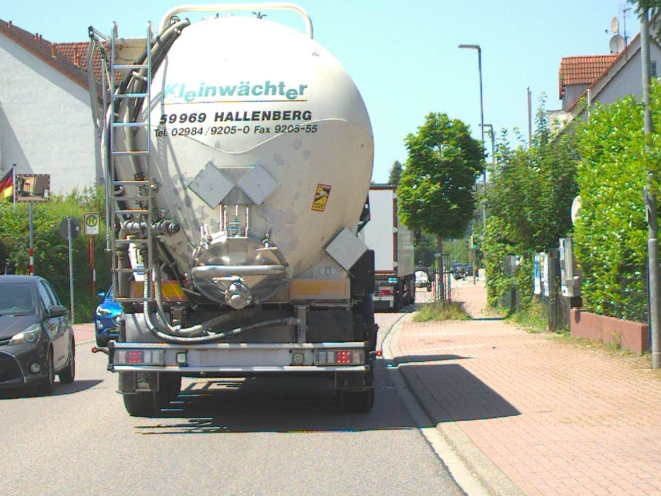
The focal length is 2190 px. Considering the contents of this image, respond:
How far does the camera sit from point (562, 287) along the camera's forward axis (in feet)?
150

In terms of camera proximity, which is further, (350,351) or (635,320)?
(635,320)

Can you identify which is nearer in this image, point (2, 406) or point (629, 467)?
point (629, 467)

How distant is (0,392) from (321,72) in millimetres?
9268

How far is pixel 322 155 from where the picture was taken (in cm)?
1930

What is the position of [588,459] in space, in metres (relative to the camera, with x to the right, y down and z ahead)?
(1.88, 1.53, 15.88)

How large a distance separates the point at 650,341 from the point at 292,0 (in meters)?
13.4

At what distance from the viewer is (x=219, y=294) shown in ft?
64.6

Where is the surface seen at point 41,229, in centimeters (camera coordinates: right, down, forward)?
(-780, -49, 5907)

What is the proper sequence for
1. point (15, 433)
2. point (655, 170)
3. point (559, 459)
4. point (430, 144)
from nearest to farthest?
point (559, 459) < point (15, 433) < point (655, 170) < point (430, 144)

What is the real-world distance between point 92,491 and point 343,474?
6.42ft

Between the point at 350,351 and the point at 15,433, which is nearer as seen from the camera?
the point at 350,351

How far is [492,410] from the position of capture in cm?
2157

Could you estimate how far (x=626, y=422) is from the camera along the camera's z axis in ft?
62.6

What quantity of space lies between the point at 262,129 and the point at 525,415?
3.84m

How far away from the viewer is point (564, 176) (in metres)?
49.8

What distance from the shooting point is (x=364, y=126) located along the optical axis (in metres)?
19.4

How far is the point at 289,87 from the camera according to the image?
19286 millimetres

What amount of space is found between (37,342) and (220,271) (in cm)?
871

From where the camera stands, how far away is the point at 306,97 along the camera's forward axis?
760 inches

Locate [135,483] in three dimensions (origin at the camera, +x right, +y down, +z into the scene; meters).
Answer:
(-1.36, 1.63, 15.23)

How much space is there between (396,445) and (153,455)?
6.73 feet

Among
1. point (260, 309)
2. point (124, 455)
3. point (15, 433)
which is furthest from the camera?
point (260, 309)
